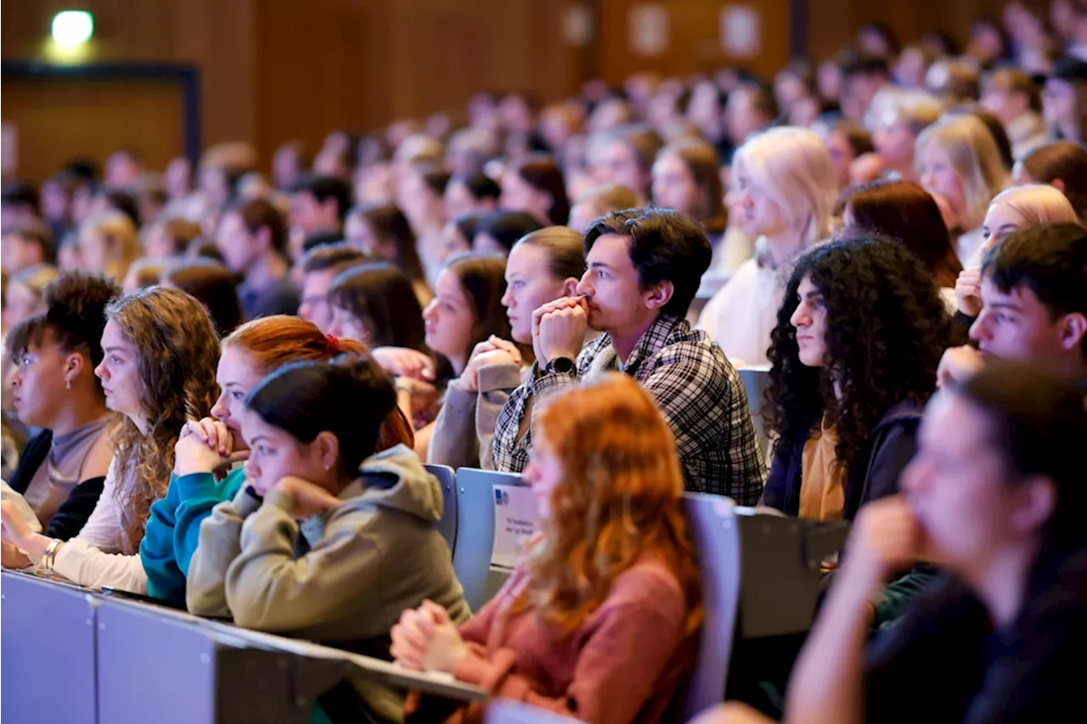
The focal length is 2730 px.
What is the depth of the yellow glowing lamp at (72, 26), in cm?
2122.7
